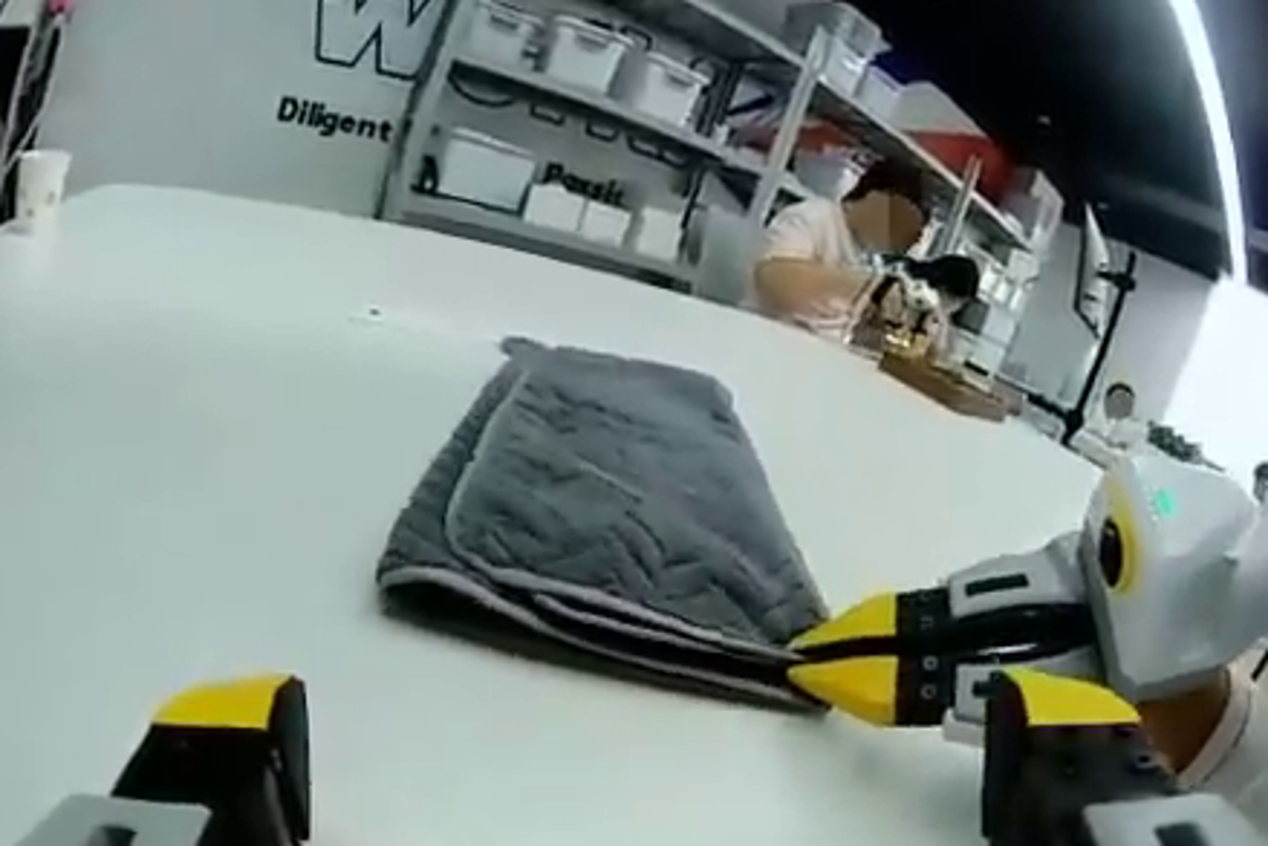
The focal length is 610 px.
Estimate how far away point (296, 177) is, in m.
2.181
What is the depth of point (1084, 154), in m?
3.505
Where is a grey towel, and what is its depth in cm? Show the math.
Pixel: (593, 503)
Edge pixels: (431, 465), (801, 558)
Span in the image = √((801 − 431)² + (558 − 465)²) = 382 px
True span ≈ 18.9 cm
Depth = focal length × true span / span in the image = 610 × 18.9 / 382 = 30.2 cm
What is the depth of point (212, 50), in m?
1.695
